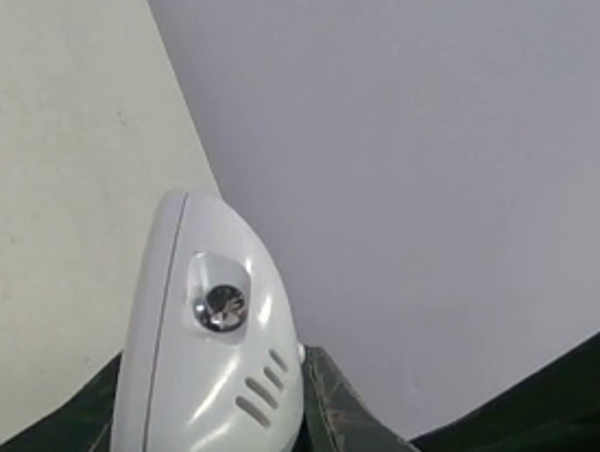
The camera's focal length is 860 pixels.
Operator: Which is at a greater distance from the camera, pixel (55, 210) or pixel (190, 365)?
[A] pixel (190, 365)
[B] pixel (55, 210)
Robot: B
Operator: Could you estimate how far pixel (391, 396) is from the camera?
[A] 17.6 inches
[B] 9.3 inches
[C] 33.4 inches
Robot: C
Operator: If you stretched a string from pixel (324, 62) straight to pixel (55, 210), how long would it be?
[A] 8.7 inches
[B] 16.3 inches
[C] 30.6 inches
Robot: B
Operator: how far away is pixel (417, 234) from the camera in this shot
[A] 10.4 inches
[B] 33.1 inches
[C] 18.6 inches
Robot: B
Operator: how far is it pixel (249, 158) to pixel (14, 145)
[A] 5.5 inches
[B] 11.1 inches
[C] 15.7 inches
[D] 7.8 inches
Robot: C
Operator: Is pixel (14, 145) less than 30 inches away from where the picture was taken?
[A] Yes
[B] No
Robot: A
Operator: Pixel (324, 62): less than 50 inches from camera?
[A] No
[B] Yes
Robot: B
